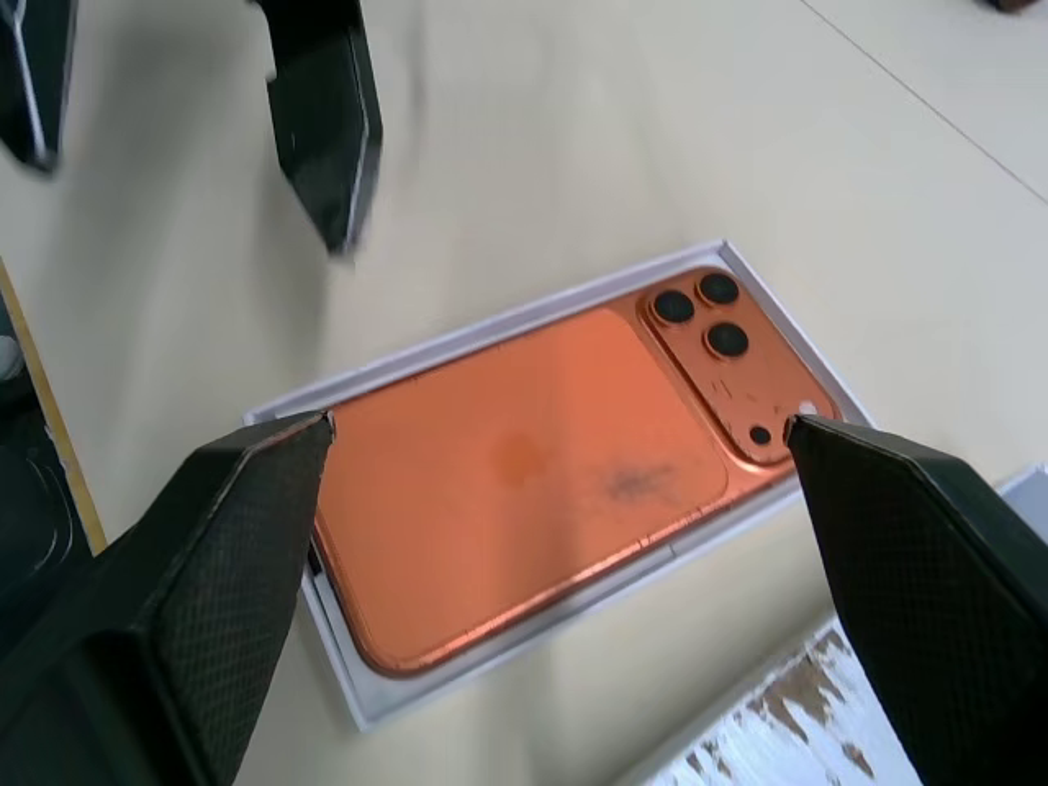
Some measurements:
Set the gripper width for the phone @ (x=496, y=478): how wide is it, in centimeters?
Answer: 8.3 cm
